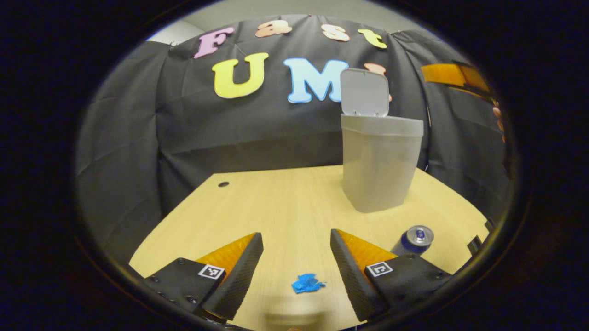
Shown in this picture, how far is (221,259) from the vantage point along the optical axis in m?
0.08

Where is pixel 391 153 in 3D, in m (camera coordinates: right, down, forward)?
(0.251, -0.047, 0.314)

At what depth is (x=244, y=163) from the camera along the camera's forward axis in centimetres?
85.9

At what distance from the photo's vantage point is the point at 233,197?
531 millimetres

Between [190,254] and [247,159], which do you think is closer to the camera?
[190,254]

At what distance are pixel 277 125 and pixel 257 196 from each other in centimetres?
46.5

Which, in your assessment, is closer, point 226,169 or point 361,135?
point 361,135

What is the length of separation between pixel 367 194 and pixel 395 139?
18.1cm

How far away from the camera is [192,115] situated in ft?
2.36

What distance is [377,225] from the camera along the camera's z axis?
0.31 meters

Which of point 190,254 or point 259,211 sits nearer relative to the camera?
point 190,254

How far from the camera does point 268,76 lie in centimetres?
67.7

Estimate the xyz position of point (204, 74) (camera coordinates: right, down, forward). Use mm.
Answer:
(-572, -699, 626)

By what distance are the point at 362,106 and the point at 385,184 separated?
1.147 ft

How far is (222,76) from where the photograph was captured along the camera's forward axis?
649 millimetres

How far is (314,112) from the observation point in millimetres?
758

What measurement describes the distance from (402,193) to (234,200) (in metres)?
0.58

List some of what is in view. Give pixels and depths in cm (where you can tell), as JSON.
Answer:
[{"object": "small blue crumpled paper", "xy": [307, 283]}, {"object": "wooden table", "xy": [276, 202], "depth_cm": 48.1}, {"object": "grey desktop bin", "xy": [377, 165], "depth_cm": 32.4}, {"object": "blue pop can", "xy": [414, 239]}]
